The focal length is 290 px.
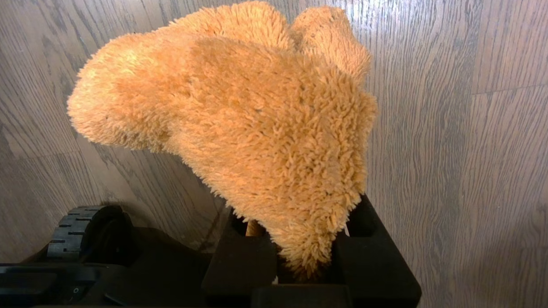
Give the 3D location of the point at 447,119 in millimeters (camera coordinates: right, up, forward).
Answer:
(260, 52, 434)

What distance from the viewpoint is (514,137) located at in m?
0.451

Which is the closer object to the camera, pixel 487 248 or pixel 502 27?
pixel 502 27

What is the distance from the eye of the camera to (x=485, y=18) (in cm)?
37.6

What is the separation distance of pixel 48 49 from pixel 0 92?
0.351ft

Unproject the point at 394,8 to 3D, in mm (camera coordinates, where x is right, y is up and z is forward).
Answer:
(154, 186, 369)

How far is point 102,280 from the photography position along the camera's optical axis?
33.9 centimetres

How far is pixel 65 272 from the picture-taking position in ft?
1.158

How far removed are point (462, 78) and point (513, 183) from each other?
226 millimetres

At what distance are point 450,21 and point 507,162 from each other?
0.851 ft

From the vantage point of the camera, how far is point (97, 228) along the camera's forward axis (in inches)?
17.76

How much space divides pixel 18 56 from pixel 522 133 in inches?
29.45

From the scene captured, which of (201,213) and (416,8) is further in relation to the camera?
(201,213)

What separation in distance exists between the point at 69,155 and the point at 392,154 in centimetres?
51.2

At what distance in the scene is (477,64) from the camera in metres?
0.400

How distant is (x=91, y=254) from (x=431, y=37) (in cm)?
57.7

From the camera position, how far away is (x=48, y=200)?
0.487 metres

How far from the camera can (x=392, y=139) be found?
0.446m

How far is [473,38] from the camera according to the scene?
15.19 inches

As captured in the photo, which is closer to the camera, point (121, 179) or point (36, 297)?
point (36, 297)

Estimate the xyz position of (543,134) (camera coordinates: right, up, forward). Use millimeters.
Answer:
(421, 30, 451)
